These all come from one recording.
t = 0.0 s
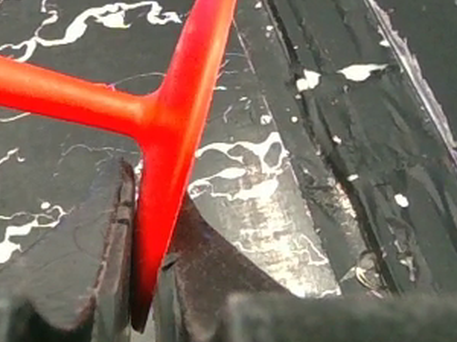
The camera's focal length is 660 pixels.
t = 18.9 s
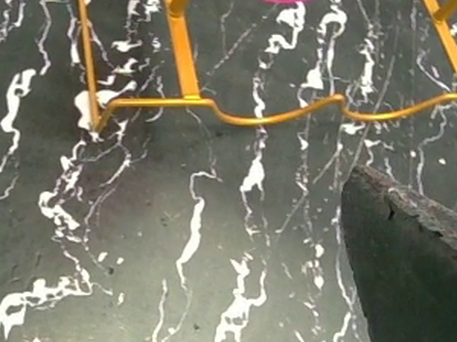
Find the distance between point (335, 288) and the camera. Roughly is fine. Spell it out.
Forty-seven centimetres.
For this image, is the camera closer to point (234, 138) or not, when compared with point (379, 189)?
Nope.
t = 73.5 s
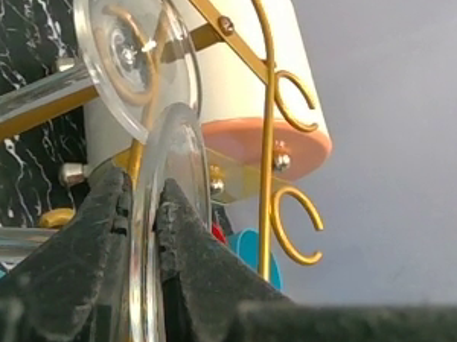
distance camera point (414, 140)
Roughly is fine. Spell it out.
Ninety-one centimetres.
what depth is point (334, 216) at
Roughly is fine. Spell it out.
Ninety-seven centimetres.
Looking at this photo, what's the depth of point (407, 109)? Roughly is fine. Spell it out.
Ninety centimetres.
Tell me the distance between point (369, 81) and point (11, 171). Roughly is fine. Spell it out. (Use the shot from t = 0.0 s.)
Twenty-three centimetres.
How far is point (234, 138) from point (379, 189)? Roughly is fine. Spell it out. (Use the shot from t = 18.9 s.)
Thirty-six centimetres.
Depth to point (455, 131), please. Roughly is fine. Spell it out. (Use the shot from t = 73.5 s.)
Eighty-eight centimetres.
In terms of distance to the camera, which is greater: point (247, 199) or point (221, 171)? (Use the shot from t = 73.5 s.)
Point (247, 199).
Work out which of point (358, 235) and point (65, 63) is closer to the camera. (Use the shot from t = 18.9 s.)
Point (358, 235).
